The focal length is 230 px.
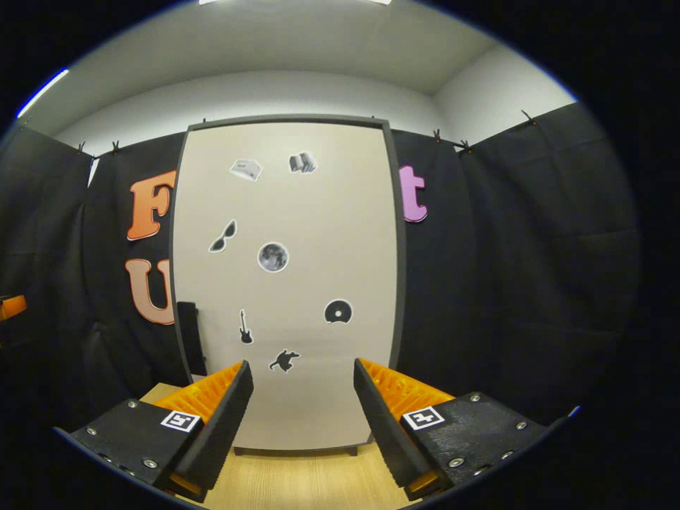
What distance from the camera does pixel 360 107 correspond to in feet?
4.28

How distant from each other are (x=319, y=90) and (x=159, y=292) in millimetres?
1745

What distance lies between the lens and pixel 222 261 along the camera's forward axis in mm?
305

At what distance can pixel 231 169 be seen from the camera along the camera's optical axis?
0.31 meters

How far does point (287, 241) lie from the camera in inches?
12.86

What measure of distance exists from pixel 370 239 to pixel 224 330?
11.08 inches

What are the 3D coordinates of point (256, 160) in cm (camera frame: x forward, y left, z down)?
(32.0, 12.8, -17.6)

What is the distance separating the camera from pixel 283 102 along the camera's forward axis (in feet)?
3.84

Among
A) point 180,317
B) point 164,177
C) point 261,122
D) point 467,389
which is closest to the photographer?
point 180,317

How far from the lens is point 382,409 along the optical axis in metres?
0.08

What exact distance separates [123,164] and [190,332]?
107.4cm

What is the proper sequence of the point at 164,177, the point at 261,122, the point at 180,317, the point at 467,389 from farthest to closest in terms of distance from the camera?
the point at 467,389, the point at 164,177, the point at 261,122, the point at 180,317

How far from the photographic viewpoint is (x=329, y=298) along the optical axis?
33.6cm

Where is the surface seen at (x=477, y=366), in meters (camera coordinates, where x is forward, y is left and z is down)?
(0.859, -0.732, 0.613)

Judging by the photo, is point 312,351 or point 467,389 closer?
point 312,351

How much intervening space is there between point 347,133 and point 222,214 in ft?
0.88

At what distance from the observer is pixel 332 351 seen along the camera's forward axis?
1.101 ft

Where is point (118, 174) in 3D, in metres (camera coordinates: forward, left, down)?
(0.606, 1.005, -0.456)

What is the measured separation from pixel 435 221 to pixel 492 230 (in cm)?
30.0

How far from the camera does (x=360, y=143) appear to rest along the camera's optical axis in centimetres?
36.0

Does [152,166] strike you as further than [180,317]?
Yes

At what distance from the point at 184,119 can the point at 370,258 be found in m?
1.60
